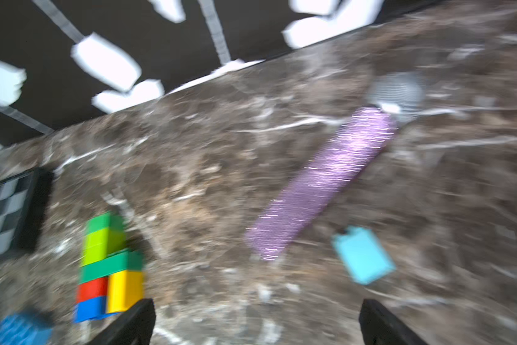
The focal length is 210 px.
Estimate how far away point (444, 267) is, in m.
0.185
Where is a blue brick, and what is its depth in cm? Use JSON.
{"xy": [22, 335], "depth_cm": 25.8}
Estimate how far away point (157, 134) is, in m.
0.350
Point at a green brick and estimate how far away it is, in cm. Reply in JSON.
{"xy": [124, 260], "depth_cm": 24.2}
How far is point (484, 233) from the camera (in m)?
0.186
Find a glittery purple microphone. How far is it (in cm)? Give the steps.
Location: (362, 136)
Edges: (254, 249), (385, 112)
Span in pixels = √((385 − 254)² + (249 − 112)²) = 190 px
Real span ≈ 17.9 cm
Depth = focal length × real span ÷ span in pixels = 210 × 17.9 ÷ 190 = 19.8 cm
